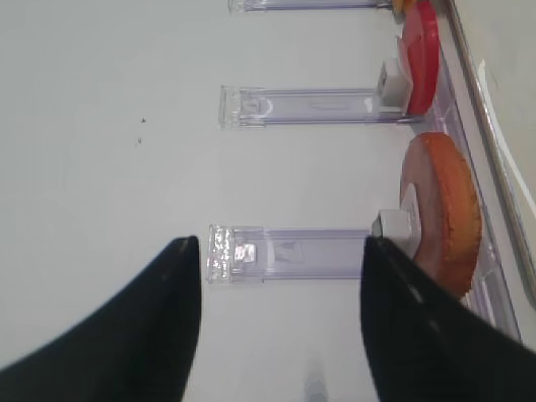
**For the gripper to line up with the tomato slice located at <421, 44>, what vertical move in the gripper's own frame is needed? Give it in cm. Answer in JSON. Positive means down.**
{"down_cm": -0.7}

**How far in front of the tool tip does the tomato slice located at <421, 44> sit along the tool axis, ignoring sideways offset? Give it in cm. Answer in JSON.**
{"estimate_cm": 24.0}

**Tell me which way, left or right, the TCP should go for the tomato slice located at <421, 44>. Answer in JSON.**
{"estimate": "right"}

